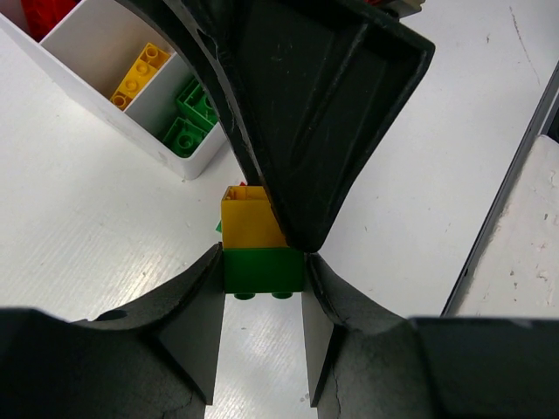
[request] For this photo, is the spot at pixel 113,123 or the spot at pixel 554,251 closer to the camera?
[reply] The spot at pixel 113,123
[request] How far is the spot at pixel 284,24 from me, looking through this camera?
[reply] Around 9.8 centimetres
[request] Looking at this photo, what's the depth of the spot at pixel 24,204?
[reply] Around 28.3 centimetres
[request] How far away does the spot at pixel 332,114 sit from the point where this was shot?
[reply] Around 11.0 centimetres
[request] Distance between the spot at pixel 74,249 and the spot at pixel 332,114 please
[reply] Around 26.5 centimetres
